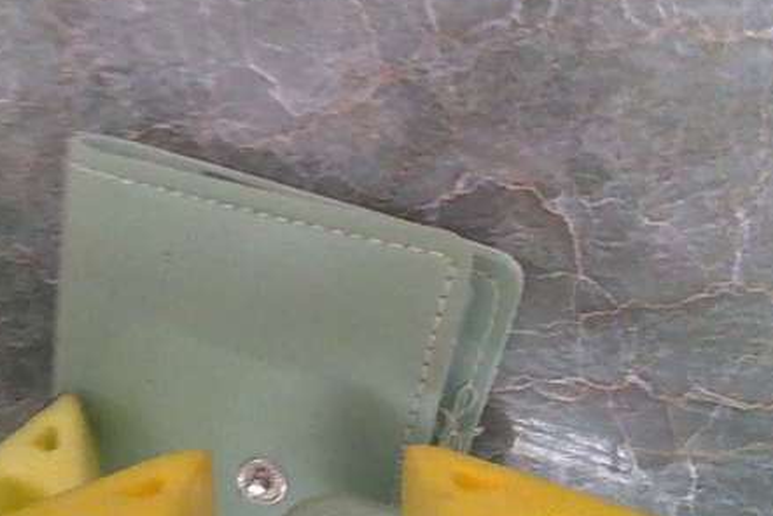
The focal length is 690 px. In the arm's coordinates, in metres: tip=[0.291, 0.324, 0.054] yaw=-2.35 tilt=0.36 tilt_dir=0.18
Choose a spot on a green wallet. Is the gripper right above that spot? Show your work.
Green wallet: at (247, 317)
Spot straight below the gripper: (348, 390)
Offset right in the image ≈ -0.018 m
Offset up in the image ≈ 0.012 m
Image right, in the arm's axes = (cos(yaw), sin(yaw)) = (cos(-2.35), sin(-2.35)) = (-0.703, -0.711)
Image up, in the arm's axes = (-sin(yaw), cos(yaw)) = (0.711, -0.703)
Move = offset right × image right + offset up × image up = -0.018 × (-0.703, -0.711) + 0.012 × (0.711, -0.703) = (0.021, 0.004) m
New position = tip + move = (0.291, 0.324) + (0.021, 0.004) = (0.312, 0.328) m
Distance to move = √(0.021² + 0.004²) = 0.021 m
Lined up (within 0.02 m)? 0.021 ≥ 0.02, so no
